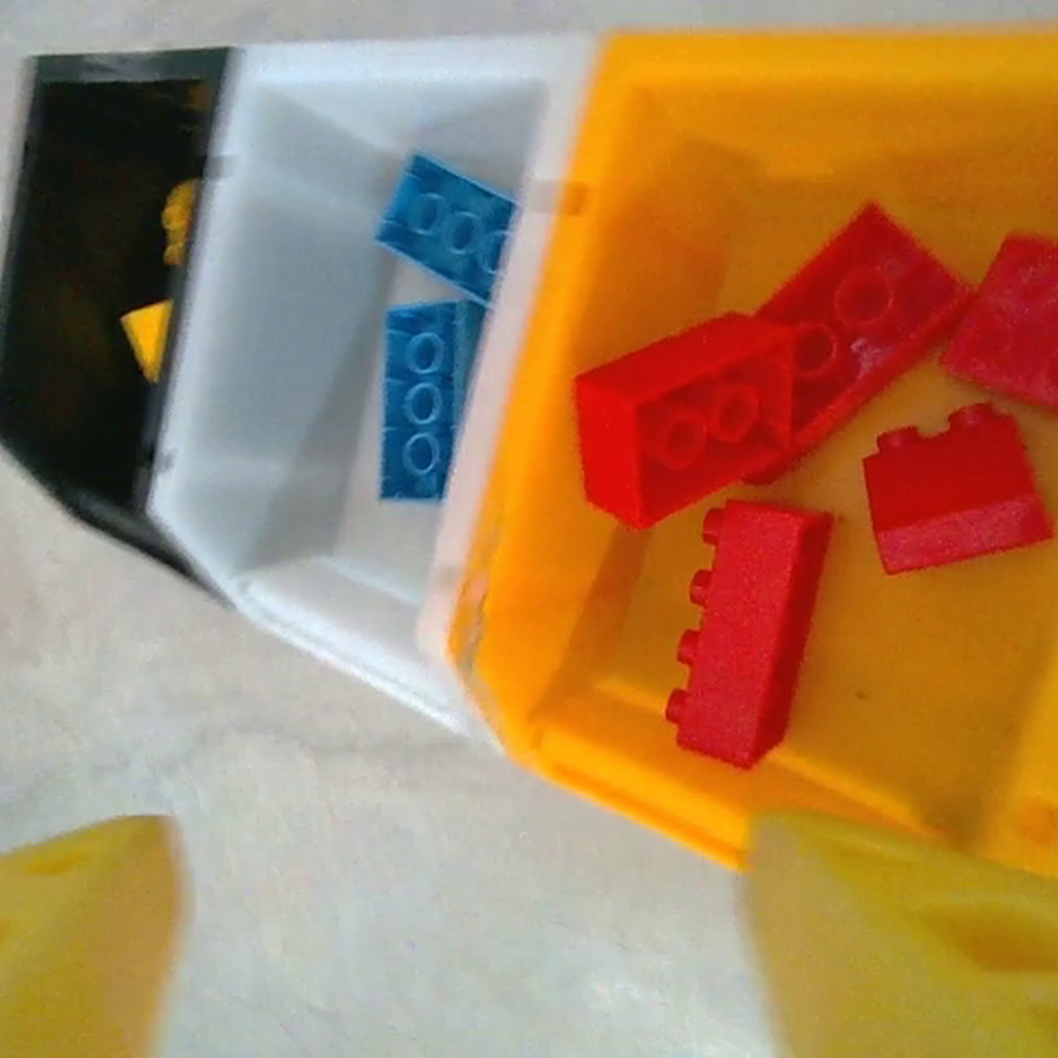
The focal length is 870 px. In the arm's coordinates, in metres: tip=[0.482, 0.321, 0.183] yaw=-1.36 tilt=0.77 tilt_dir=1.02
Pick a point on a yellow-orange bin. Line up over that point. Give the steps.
Yellow-orange bin: at (964, 684)
Going straight down, the gripper lands at: (818, 685)
Gap right in the picture ≈ 0.033 m
Gap up in the picture ≈ 0.002 m
Picture right, in the arm's axes = (cos(yaw), sin(yaw)) = (cos(-1.36), sin(-1.36)) = (0.209, -0.978)
Picture up, in the arm's axes = (-sin(yaw), cos(yaw)) = (0.978, 0.209)
Move = gap right * picture right + gap up * picture up = 0.033 * (0.209, -0.978) + 0.002 * (0.978, 0.209) = (0.009, -0.032) m
Goal = tip + move = (0.482, 0.321) + (0.009, -0.032) = (0.491, 0.289) m
Distance to move = sqrt(0.009^2 + (-0.032)^2) = 0.033 m
Already lined up (within 0.02 m)? 0.033 >= 0.02, so no
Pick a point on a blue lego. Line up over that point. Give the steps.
Blue lego: at (444, 221)
Going straight down, the gripper lands at: (818, 685)
Gap right in the picture ≈ -0.101 m
Gap up in the picture ≈ 0.139 m
Picture right, in the arm's axes = (cos(yaw), sin(yaw)) = (cos(-1.36), sin(-1.36)) = (0.209, -0.978)
Picture up, in the arm's axes = (-sin(yaw), cos(yaw)) = (0.978, 0.209)
Move = gap right * picture right + gap up * picture up = -0.101 * (0.209, -0.978) + 0.139 * (0.978, 0.209) = (0.115, 0.128) m
Goal = tip + move = (0.482, 0.321) + (0.115, 0.128) = (0.597, 0.449) m
Distance to move = sqrt(0.115^2 + 0.128^2) = 0.172 m
Already lined up (within 0.02 m)? 0.172 >= 0.02, so no
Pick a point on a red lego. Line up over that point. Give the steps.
Red lego: at (757, 589)
Going straight down, the gripper lands at: (818, 685)
Gap right in the picture ≈ -0.007 m
Gap up in the picture ≈ 0.026 m
Picture right, in the arm's axes = (cos(yaw), sin(yaw)) = (cos(-1.36), sin(-1.36)) = (0.209, -0.978)
Picture up, in the arm's axes = (-sin(yaw), cos(yaw)) = (0.978, 0.209)
Move = gap right * picture right + gap up * picture up = -0.007 * (0.209, -0.978) + 0.026 * (0.978, 0.209) = (0.024, 0.012) m
Goal = tip + move = (0.482, 0.321) + (0.024, 0.012) = (0.506, 0.333) m
Distance to move = sqrt(0.024^2 + 0.012^2) = 0.027 m
Already lined up (within 0.02 m)? 0.027 >= 0.02, so no
